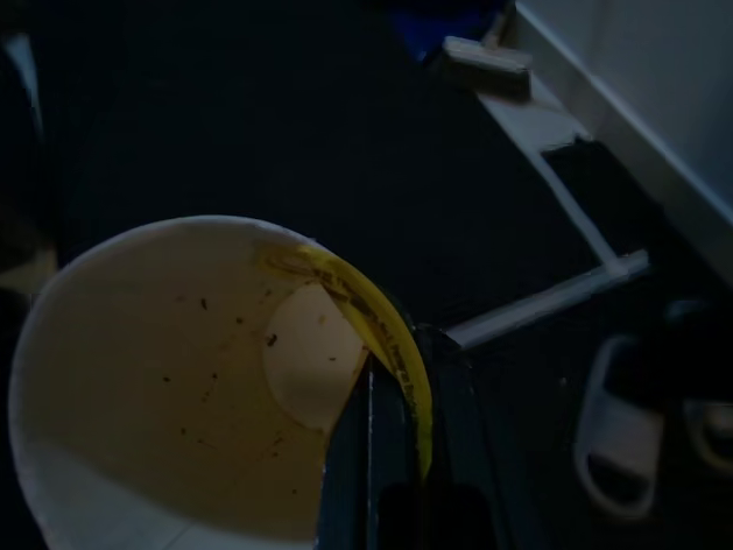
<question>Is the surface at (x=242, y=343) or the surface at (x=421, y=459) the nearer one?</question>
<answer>surface at (x=421, y=459)</answer>
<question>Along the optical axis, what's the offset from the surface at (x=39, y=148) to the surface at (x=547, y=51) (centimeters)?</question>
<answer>13.5</answer>
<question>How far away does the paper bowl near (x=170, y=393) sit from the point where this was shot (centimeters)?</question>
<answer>13.5</answer>
